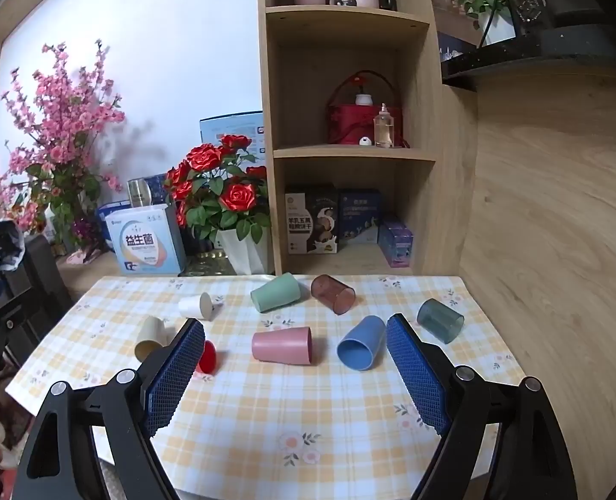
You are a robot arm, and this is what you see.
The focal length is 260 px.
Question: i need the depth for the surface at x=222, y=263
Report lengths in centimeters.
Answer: Roughly 89.9 cm.

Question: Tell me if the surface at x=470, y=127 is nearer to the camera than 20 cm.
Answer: no

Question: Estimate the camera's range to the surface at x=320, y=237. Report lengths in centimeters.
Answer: The surface at x=320, y=237 sits about 91.4 cm away.

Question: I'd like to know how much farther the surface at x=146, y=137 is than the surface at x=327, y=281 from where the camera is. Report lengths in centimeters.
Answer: It's 26.4 cm deeper.

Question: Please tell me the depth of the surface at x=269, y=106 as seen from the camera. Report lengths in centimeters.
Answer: Looks like 53.8 cm.

